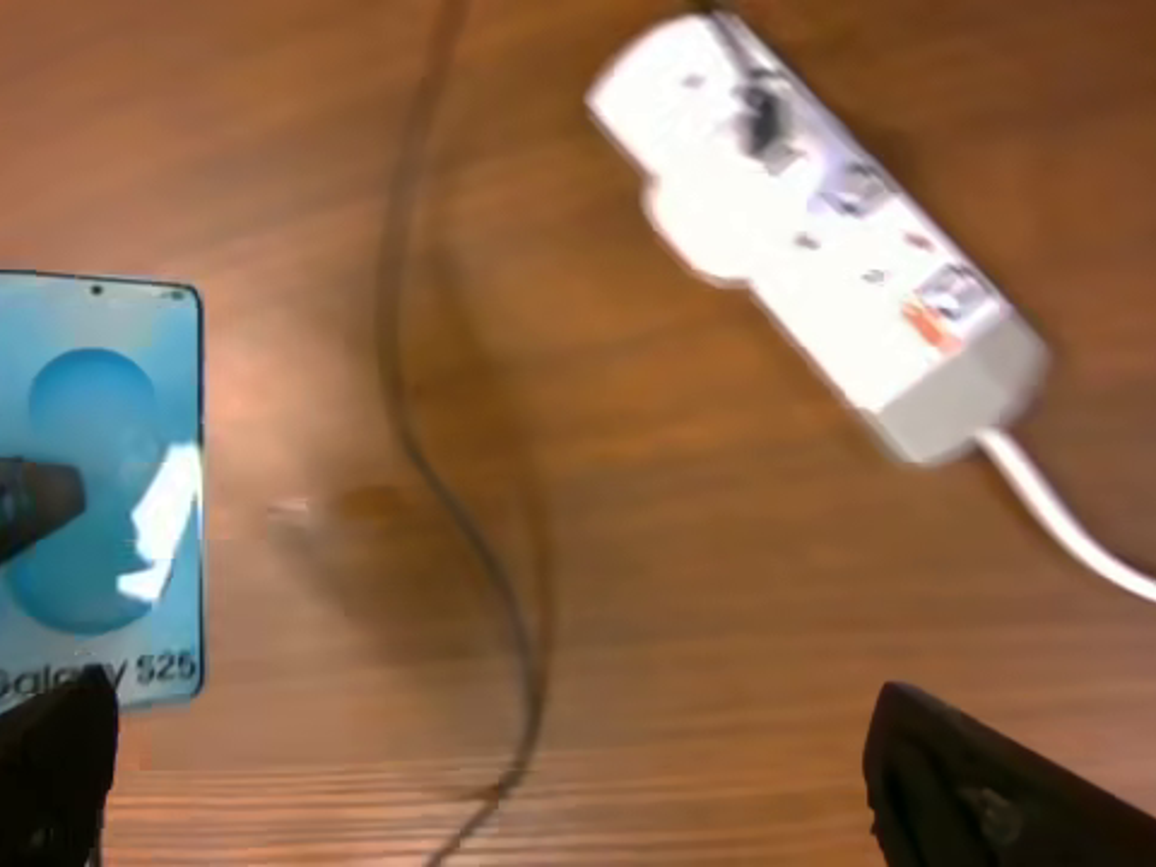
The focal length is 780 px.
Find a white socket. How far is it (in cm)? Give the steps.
Pixel: (812, 229)
Edge pixels: (627, 49), (1146, 598)
Size in the image = sqrt((1146 - 627)**2 + (598 - 49)**2) = 755 px
Actual size ~ 29.6 cm
Distance from the camera = focal length * actual size / size in the image = 780 * 29.6 / 755 = 30.6 cm
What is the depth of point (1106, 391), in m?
0.302
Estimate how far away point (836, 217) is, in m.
0.305
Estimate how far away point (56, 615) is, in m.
0.246
